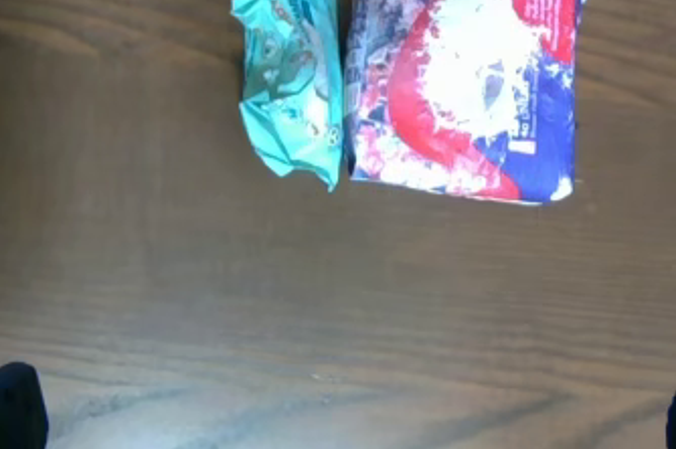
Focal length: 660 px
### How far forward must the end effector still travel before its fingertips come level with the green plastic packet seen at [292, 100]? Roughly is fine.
26 cm more.

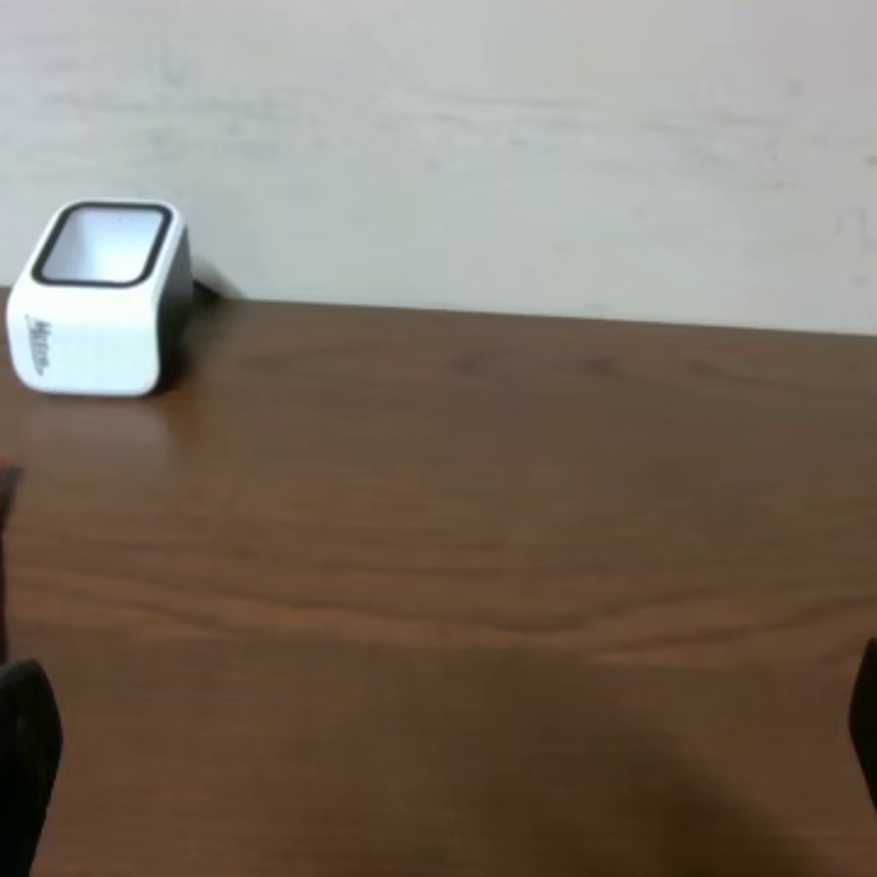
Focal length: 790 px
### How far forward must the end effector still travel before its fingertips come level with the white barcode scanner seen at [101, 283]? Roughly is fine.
38 cm more.

